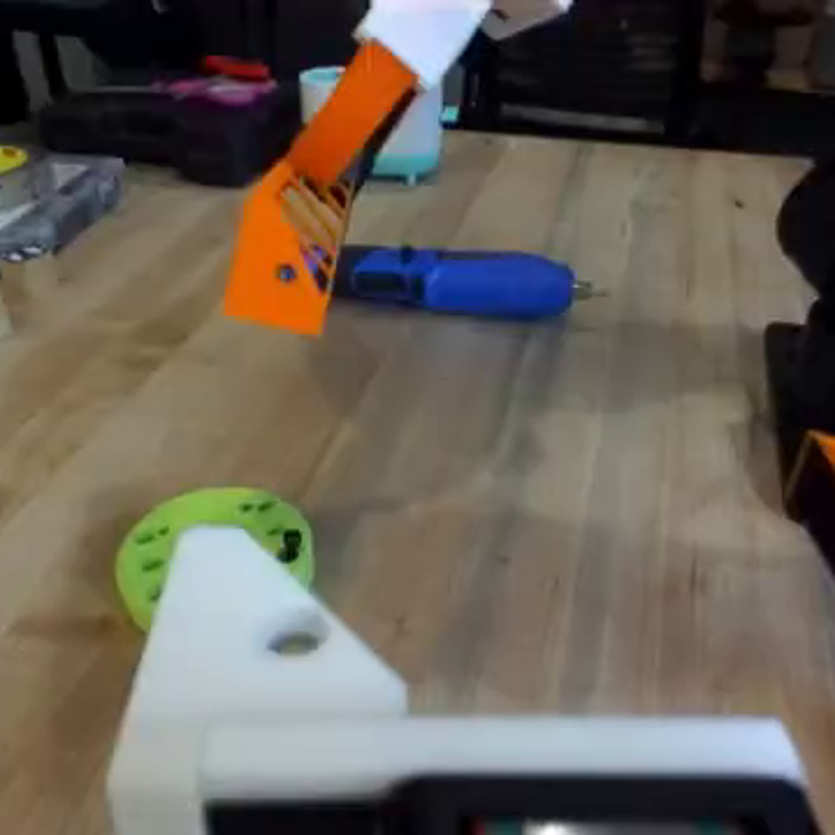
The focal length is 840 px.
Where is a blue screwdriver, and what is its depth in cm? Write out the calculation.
Location: (499, 286)
Endpoints: (463, 315), (467, 250)
Apparent size = sqrt((467 - 463)**2 + (315 - 250)**2) = 65 px
Physical size ~ 4.4 cm
Distance = focal length * physical size / apparent size = 840 * 4.4 / 65 = 56.9 cm
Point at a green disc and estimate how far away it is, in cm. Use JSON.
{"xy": [249, 509], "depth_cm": 41.1}
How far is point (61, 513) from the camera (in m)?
0.434
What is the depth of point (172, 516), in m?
0.404
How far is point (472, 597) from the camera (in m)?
0.386
